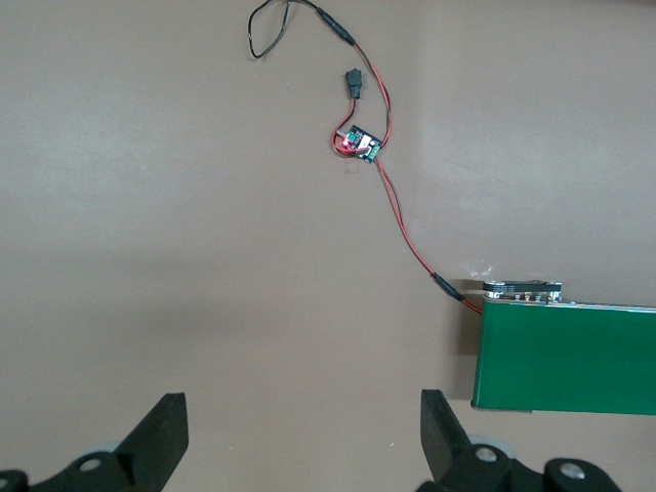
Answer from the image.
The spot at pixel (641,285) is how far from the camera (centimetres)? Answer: 60.2
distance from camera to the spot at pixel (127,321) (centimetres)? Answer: 59.1
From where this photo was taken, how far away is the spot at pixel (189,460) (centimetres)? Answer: 61.8
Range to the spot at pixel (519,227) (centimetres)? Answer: 58.8
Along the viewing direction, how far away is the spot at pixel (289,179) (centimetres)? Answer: 57.3
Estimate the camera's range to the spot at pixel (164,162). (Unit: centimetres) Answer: 56.6
